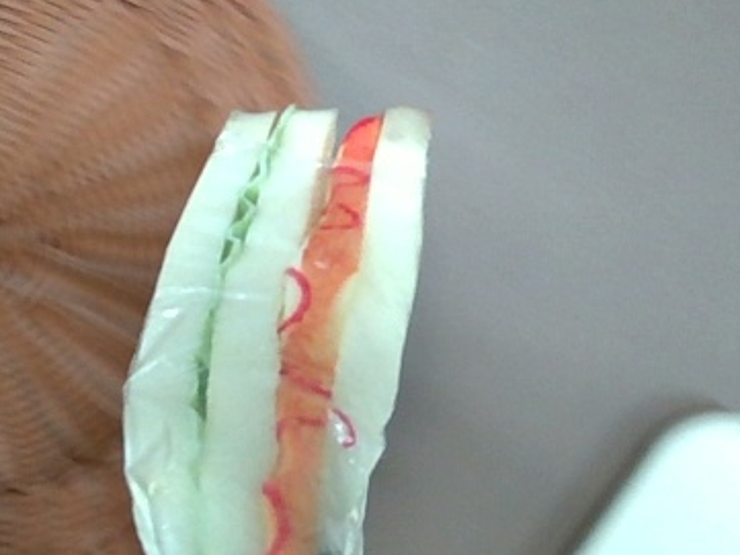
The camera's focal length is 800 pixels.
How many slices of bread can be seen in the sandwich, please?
There are three slices of bread.
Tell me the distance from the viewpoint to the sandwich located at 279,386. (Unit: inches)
About 5.0 in
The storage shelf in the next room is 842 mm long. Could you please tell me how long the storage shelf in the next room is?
The storage shelf is 842 mm long.
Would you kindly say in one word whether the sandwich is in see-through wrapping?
Yes
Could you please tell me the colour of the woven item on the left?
The woven item is brown.
